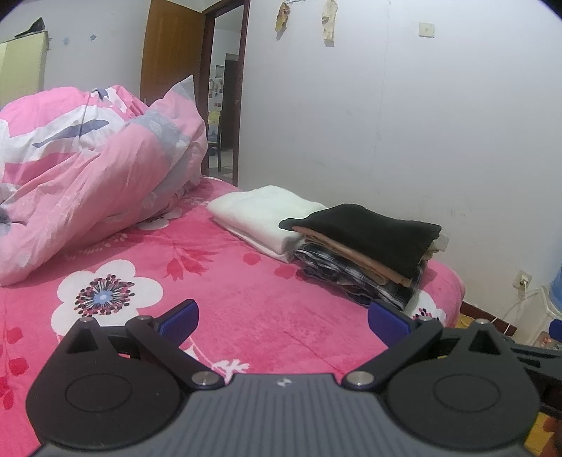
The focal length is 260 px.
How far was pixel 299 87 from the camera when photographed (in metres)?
1.486

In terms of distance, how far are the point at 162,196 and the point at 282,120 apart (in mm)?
1263

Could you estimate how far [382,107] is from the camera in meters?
1.173

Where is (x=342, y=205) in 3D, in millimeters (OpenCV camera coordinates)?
(145, -85, 623)

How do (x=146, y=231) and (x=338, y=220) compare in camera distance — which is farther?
(x=146, y=231)

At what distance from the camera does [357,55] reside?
114.6 centimetres

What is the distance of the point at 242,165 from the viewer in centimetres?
212.5

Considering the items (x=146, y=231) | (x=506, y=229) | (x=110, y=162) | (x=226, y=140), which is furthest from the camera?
(x=226, y=140)

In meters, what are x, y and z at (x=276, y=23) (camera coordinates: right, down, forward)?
(-0.042, -1.556, 1.405)

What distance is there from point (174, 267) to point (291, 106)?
1448 millimetres

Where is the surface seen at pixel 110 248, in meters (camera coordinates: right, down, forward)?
(-0.430, 0.019, 0.557)

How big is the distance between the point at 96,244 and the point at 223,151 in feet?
10.394

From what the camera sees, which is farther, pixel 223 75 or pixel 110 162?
pixel 223 75

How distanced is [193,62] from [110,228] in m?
2.423

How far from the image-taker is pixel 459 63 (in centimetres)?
80.1

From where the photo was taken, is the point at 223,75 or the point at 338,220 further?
the point at 223,75

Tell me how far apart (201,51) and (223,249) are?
2.624 m

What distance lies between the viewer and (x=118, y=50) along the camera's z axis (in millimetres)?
1606

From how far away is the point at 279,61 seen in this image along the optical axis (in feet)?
4.971

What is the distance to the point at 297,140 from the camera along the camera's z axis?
64.55 inches

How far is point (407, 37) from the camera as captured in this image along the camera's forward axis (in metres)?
0.913

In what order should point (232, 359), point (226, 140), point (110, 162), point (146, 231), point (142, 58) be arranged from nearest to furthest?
point (232, 359)
point (110, 162)
point (146, 231)
point (142, 58)
point (226, 140)

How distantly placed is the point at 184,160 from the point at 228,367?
23.91 inches
